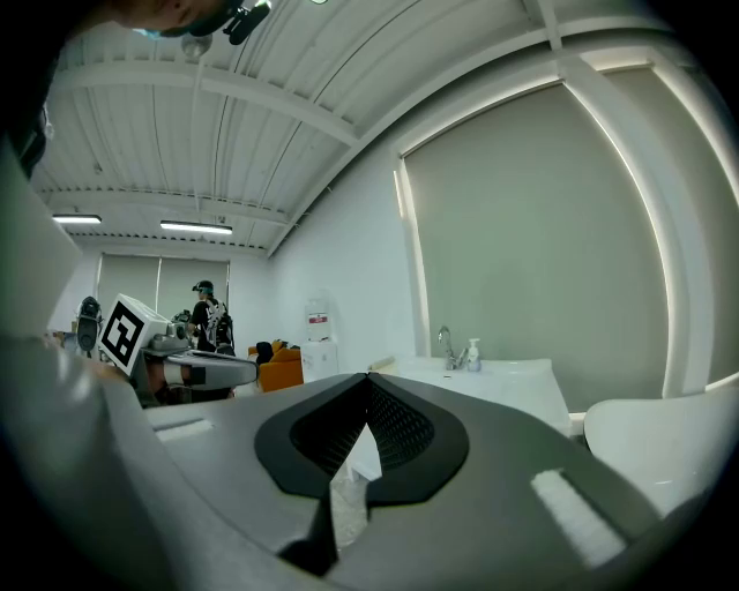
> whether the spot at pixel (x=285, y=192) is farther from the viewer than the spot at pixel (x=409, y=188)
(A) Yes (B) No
(A)
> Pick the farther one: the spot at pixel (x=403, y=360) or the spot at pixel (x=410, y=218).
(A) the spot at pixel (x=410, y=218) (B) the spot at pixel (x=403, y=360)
(A)
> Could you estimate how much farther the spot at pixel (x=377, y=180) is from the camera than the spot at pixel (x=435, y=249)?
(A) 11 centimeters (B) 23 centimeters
(B)
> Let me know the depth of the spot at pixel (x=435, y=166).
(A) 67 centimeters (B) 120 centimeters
(B)
